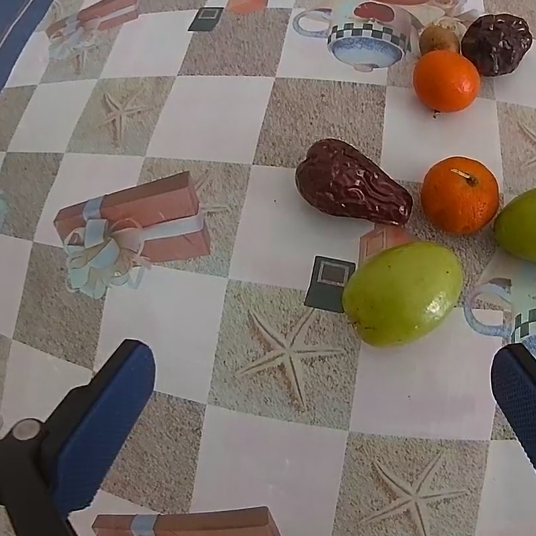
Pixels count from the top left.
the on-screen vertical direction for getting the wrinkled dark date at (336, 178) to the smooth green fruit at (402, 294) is down
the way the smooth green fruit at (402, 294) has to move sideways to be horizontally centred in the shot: left.
